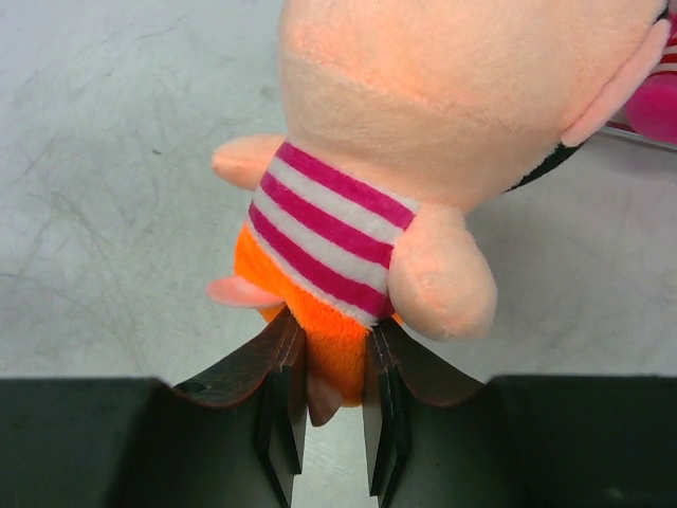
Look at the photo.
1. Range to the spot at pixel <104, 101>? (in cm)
45.4 cm
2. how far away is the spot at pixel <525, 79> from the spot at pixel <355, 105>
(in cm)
4.0 cm
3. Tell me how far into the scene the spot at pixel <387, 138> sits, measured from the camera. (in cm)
10.7 cm
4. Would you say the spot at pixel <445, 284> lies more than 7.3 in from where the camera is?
No
